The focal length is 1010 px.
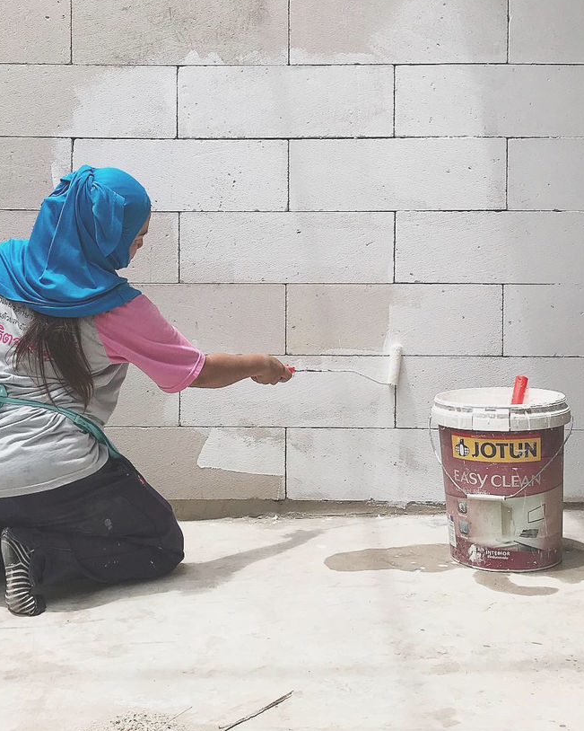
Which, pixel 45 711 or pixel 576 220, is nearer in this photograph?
pixel 45 711

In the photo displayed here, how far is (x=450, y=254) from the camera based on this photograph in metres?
3.47

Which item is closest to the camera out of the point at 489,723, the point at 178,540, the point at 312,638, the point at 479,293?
the point at 489,723

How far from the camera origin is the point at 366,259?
3461mm

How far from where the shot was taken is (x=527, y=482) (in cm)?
291

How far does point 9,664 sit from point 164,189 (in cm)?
169

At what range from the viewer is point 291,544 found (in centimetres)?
325

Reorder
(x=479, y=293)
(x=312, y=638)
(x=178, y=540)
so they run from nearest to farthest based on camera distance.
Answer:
(x=312, y=638) → (x=178, y=540) → (x=479, y=293)

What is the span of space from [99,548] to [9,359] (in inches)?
22.6

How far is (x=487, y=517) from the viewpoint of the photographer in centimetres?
294

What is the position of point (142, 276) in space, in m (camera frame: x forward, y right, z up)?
(3.44, -0.52, 0.31)

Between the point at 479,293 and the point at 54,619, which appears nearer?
the point at 54,619

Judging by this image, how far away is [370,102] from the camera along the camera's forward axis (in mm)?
3397

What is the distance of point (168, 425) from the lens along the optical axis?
350 centimetres

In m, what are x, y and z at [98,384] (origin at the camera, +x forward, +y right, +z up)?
(2.78, -0.54, -0.05)

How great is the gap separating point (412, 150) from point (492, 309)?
611 millimetres

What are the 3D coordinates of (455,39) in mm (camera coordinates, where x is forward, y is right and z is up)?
(3382, 558, 1111)

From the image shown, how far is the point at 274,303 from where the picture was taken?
3469mm

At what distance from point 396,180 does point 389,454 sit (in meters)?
0.95

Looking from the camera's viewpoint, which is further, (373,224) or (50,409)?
(373,224)

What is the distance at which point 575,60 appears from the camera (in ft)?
11.1

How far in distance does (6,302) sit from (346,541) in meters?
1.34

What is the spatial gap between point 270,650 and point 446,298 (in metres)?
1.52
